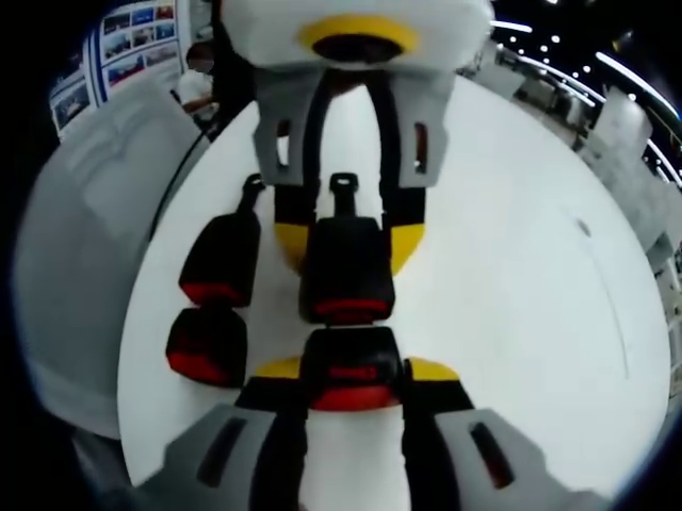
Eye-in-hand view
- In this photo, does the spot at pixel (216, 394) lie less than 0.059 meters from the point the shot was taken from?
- No.
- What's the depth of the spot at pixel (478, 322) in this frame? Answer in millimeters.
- 141 millimeters.
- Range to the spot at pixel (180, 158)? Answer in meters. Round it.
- 0.24 meters.
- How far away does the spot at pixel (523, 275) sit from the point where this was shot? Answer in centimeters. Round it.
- 16 centimeters.
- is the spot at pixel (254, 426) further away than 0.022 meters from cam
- Yes.
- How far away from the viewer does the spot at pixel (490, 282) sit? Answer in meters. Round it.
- 0.16 meters.
